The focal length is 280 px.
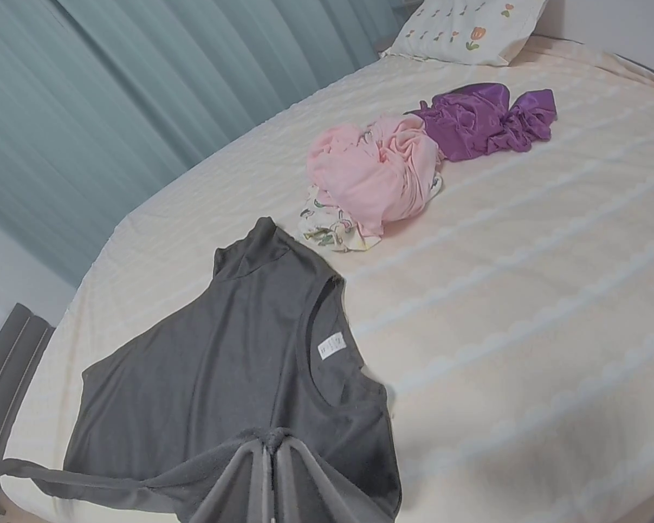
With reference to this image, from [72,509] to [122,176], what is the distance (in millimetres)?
1910

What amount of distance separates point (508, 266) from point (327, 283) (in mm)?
212

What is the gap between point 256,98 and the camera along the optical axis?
144.3 cm

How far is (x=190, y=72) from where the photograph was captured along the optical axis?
1.274m

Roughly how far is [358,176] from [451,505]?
35.6 centimetres

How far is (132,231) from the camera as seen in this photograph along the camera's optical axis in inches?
41.07

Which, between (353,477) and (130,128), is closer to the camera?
(353,477)

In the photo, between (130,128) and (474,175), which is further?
(130,128)

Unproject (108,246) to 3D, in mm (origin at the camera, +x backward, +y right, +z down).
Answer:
(-1124, -1069, -105)

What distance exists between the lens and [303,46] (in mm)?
1322

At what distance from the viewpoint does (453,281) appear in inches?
12.30

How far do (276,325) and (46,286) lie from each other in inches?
106.38

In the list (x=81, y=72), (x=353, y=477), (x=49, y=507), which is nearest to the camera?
(x=353, y=477)

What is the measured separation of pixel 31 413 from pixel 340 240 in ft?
3.160

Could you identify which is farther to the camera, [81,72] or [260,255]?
[81,72]

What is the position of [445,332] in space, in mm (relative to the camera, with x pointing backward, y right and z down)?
(-275, 121, 68)

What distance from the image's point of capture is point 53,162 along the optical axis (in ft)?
4.363

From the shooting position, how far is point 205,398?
31.4cm

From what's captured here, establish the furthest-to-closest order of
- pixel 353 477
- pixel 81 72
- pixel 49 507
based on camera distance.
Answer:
pixel 81 72 > pixel 49 507 > pixel 353 477

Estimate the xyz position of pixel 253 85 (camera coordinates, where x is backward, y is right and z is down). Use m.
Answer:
(-1.396, -0.358, -0.978)

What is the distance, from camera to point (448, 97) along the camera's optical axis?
47.8 cm

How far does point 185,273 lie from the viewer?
0.557 metres

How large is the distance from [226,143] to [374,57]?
0.984 meters
